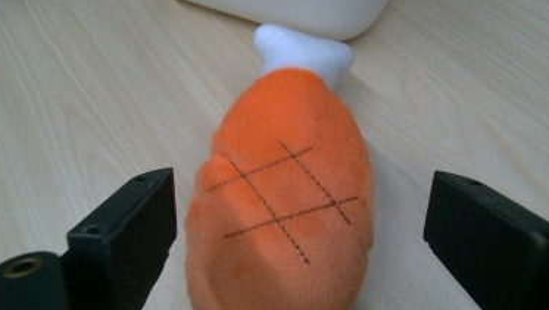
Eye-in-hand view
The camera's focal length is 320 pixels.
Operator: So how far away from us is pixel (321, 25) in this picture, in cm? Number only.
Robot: 19.2
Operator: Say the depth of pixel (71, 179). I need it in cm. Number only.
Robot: 17.4
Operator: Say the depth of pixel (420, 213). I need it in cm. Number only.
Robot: 16.0
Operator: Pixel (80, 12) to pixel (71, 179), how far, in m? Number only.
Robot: 0.141
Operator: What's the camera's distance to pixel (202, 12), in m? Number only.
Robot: 0.232
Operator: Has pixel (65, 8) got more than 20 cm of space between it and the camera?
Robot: yes
